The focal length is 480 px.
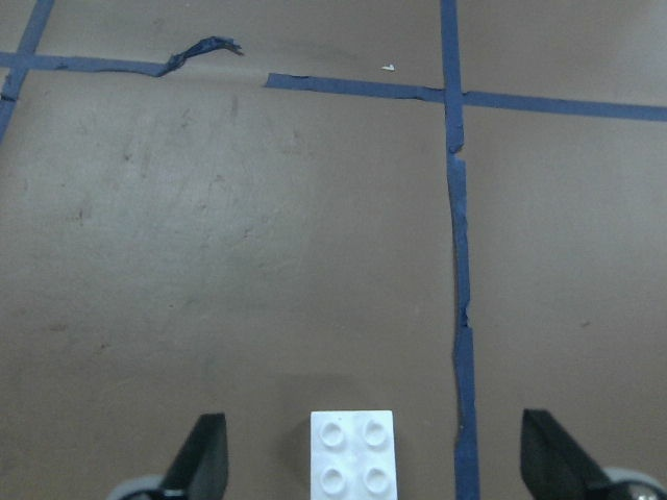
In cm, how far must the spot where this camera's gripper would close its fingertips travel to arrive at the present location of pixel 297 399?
5.5

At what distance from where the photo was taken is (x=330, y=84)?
0.270m

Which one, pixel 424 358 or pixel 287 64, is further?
pixel 287 64

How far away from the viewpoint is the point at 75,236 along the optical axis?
0.754 feet

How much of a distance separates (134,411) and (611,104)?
29.3 centimetres

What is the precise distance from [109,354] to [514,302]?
0.184m

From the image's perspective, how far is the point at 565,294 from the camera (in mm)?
231

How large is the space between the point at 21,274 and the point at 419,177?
0.644 feet

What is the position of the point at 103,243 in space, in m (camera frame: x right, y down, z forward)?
(-0.110, -0.003, 0.229)

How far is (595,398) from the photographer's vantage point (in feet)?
0.701

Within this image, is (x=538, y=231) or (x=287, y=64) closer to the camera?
(x=538, y=231)

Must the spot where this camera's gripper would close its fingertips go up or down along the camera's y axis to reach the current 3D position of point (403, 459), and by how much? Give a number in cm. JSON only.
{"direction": "down", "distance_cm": 2.9}

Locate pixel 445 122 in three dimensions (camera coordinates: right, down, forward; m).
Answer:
(0.060, -0.070, 0.265)

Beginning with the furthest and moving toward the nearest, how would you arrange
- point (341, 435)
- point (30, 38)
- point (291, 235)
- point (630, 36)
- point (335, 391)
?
point (630, 36) > point (30, 38) > point (291, 235) > point (335, 391) > point (341, 435)

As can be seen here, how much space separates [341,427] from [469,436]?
0.060 m

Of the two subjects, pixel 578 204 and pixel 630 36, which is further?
pixel 630 36

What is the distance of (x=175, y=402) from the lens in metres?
0.204

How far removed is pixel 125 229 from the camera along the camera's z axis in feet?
0.762

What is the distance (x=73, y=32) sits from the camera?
0.908 feet

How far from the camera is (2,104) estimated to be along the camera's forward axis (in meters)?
0.255

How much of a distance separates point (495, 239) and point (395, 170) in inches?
2.41

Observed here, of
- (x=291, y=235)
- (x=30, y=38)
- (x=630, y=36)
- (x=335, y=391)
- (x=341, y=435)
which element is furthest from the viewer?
(x=630, y=36)

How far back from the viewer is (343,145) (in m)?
0.256

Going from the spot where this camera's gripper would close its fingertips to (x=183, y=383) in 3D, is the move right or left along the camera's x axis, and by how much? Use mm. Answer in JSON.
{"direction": "left", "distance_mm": 77}

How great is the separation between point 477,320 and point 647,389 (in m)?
0.080

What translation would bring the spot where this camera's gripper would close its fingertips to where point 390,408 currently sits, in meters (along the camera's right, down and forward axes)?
(0.012, 0.010, 0.048)

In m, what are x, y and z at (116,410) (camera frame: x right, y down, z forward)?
(-0.091, 0.067, 0.202)
